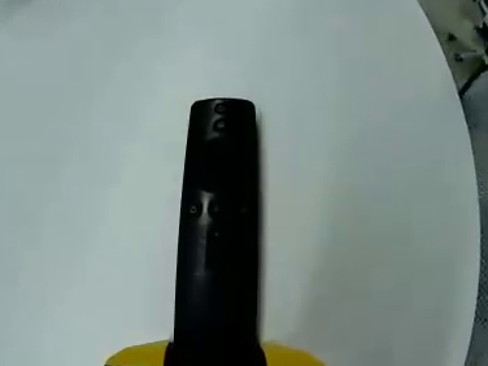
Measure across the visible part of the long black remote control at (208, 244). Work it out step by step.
Real size: about 3.6 cm
Edge pixels: (178, 244), (258, 244)
Size in pixels = 258 - 178 = 80 px
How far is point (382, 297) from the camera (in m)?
0.128
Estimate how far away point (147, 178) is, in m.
0.154
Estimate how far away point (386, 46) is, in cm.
18.6
